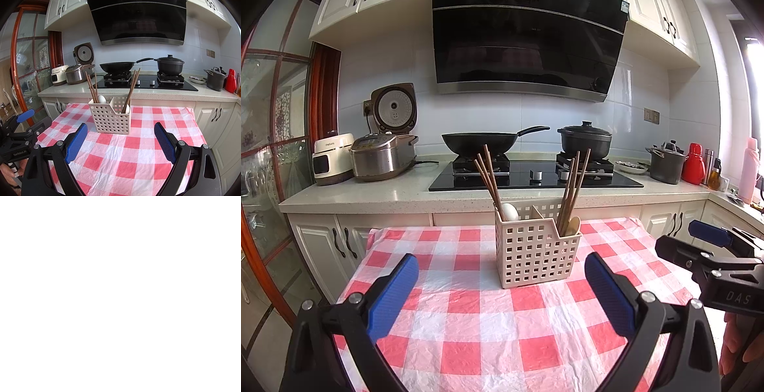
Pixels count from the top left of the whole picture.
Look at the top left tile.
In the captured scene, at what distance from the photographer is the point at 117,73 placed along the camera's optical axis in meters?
0.762

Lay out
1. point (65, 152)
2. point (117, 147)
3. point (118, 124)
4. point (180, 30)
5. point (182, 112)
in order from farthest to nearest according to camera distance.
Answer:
point (180, 30)
point (182, 112)
point (118, 124)
point (117, 147)
point (65, 152)

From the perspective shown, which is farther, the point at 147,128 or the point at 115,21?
the point at 115,21

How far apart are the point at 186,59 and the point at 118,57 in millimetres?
827

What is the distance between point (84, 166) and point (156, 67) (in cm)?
109.3

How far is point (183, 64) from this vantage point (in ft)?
2.867

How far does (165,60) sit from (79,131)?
71.6 centimetres

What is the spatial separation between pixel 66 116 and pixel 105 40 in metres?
0.844

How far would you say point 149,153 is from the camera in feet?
0.888

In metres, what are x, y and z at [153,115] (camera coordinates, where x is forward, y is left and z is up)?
(0.473, -0.173, -0.082)

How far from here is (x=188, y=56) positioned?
2.653ft

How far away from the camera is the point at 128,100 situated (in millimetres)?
349

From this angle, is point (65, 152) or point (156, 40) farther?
point (156, 40)

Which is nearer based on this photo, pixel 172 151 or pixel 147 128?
pixel 172 151

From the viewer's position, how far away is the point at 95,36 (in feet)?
3.105

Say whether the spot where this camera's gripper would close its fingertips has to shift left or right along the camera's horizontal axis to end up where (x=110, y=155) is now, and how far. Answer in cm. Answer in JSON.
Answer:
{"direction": "left", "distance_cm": 3.9}

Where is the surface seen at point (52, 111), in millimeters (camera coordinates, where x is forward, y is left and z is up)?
(854, 798, -133)

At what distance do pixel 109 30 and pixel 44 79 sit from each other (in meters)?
1.297

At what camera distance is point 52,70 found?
863mm

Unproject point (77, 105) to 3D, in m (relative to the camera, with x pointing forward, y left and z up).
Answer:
(0.637, 0.325, -0.045)

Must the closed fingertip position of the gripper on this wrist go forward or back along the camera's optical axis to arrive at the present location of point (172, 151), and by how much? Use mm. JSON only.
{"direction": "back", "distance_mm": 64}

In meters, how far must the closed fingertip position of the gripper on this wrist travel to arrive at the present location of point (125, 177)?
0.203

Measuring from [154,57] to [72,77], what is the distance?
90.4cm

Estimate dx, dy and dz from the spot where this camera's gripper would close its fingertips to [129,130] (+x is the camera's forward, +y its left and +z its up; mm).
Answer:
(222, -31, -83)

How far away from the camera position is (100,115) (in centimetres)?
33.6

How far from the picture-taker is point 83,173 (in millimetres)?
209

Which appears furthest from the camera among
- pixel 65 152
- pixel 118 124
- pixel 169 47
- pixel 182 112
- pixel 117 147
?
pixel 169 47
